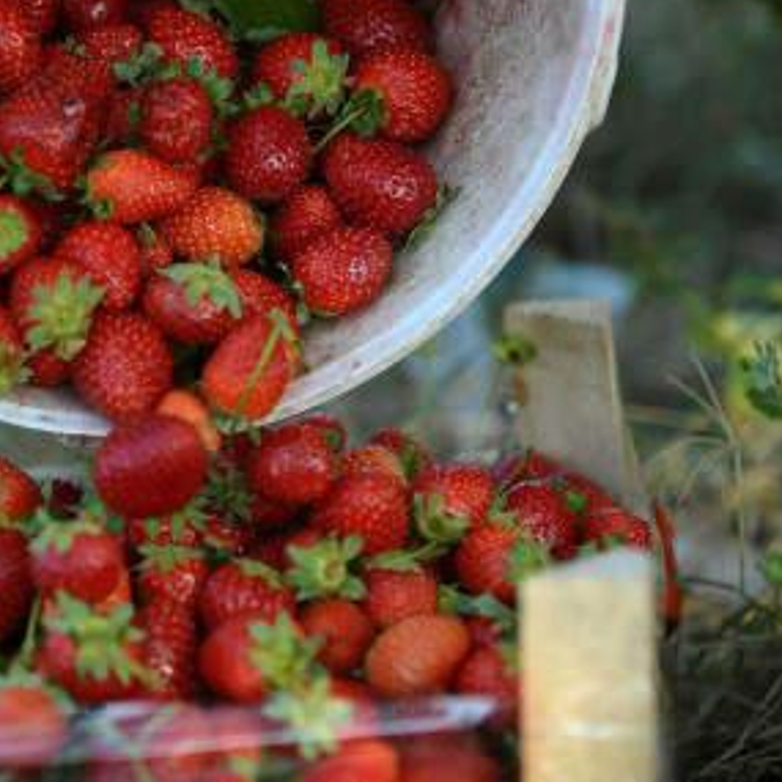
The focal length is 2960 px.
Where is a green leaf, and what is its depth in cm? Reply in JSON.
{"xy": [267, 9], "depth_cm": 94.5}
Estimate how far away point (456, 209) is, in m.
0.89
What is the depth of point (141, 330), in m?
0.85
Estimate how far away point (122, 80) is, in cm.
90.6
